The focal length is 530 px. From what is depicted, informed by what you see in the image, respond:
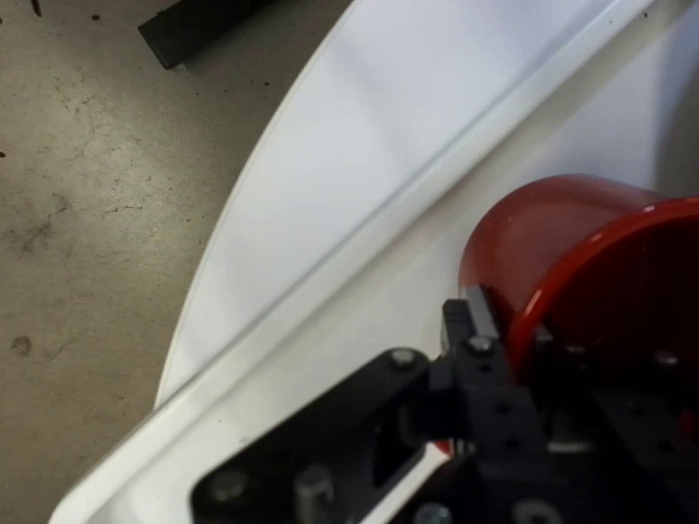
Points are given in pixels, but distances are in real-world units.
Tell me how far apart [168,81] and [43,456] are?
0.762m

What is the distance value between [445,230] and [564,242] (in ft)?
0.328

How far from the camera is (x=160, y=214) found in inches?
39.05

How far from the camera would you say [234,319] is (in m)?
0.240

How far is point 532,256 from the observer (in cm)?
14.5

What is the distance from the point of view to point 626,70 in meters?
0.226

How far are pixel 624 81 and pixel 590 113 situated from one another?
20 millimetres

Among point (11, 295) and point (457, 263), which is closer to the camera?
point (457, 263)

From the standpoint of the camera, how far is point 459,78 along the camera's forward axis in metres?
0.225

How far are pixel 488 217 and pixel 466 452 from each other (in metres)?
0.110

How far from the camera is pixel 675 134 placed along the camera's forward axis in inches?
9.18

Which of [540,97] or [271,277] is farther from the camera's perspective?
[271,277]

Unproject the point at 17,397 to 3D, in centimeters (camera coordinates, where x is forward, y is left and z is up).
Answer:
(106.1, 62.3, -25.5)

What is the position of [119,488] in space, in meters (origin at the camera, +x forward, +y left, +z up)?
(0.226, 0.093, -0.092)

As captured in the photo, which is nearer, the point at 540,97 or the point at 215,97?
the point at 540,97

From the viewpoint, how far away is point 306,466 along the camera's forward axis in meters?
0.090

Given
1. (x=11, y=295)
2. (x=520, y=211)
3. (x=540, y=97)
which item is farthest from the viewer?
(x=11, y=295)

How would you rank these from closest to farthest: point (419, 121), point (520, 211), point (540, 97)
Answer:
point (520, 211) → point (540, 97) → point (419, 121)

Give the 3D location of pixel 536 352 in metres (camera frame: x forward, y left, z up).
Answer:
(0.131, -0.047, -0.023)

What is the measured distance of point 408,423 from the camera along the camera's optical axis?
11.8cm

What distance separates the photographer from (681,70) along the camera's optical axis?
22.7cm

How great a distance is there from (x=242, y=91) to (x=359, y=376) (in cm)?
90.9

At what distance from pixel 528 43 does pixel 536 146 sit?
43mm
